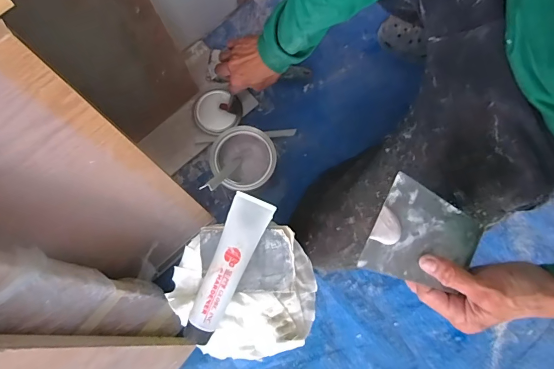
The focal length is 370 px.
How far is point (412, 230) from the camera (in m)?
0.374
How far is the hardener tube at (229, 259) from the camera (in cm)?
42.5
